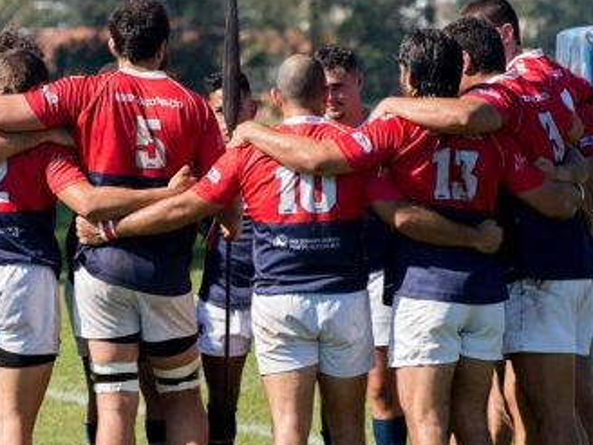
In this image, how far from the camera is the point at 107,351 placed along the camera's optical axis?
16.2 meters

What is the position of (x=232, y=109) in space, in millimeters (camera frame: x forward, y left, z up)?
(17140, 275, 484)

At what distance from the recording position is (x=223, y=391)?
18438 millimetres

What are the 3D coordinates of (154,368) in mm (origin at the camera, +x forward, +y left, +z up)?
(16850, 598, -613)

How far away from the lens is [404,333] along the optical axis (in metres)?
15.8

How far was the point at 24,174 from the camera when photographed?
15.9m

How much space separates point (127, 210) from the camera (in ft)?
52.0

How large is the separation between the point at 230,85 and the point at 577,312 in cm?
184

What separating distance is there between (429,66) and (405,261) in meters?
0.79

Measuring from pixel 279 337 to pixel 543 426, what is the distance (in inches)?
49.8

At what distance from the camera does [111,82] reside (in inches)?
630

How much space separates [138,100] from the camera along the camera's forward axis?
52.4 feet

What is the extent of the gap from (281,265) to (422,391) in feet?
2.51

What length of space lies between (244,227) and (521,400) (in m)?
2.48

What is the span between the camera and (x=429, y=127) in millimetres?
15541

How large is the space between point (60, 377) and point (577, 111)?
11.8 metres

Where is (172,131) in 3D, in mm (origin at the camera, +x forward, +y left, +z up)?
(16023, 496, 366)

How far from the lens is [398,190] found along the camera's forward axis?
51.9 feet
